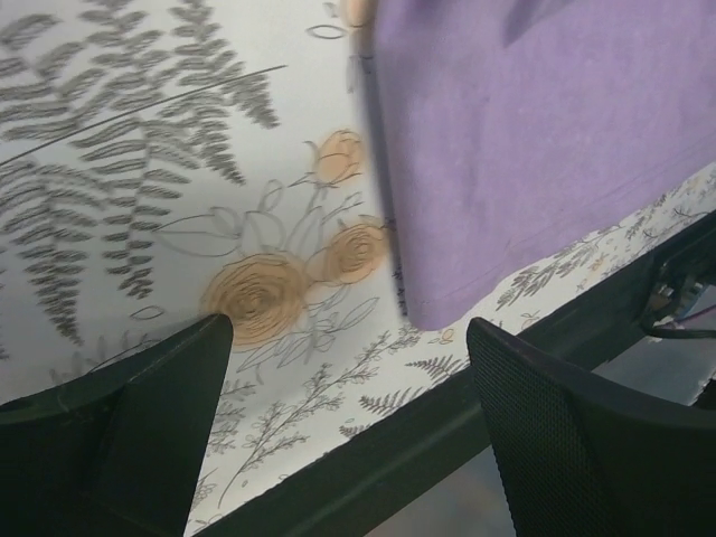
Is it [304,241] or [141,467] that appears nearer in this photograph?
[141,467]

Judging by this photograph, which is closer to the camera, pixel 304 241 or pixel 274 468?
pixel 304 241

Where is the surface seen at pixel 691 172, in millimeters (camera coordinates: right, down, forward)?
(227, -66, 287)

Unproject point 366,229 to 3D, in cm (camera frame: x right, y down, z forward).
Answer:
(0.6, -1.6, 16.4)

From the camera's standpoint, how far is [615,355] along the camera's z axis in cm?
40.5

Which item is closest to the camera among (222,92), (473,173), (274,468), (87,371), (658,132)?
(222,92)

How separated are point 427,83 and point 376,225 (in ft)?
0.17

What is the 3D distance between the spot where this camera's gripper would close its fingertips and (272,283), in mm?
30

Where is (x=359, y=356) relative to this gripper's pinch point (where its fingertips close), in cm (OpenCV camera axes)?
(0.6, 2.0, 5.2)

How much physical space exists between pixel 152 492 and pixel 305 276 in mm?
85

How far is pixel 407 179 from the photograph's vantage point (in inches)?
5.94

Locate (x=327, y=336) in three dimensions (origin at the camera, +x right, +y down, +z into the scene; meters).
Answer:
(-0.009, 0.026, 0.183)

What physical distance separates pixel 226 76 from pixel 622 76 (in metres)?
0.18

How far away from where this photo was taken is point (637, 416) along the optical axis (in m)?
0.07

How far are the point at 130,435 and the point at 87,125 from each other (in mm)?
71

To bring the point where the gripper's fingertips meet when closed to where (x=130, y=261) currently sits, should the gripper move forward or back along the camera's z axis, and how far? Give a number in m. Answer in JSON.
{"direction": "back", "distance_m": 0.026}

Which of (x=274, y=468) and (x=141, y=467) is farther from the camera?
(x=274, y=468)

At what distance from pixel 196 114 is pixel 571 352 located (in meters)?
0.33

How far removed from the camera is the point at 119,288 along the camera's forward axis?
12.6cm

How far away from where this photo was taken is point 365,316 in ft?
0.62

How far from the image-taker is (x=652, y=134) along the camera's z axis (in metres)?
0.24

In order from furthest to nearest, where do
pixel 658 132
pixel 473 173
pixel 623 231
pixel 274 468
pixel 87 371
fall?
1. pixel 623 231
2. pixel 658 132
3. pixel 274 468
4. pixel 473 173
5. pixel 87 371

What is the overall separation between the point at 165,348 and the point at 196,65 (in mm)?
70

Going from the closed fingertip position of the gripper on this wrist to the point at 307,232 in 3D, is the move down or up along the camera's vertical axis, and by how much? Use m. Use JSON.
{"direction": "up", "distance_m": 0.032}

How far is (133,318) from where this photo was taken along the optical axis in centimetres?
13.3

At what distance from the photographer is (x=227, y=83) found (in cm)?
11.3

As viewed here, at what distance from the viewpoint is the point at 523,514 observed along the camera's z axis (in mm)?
100
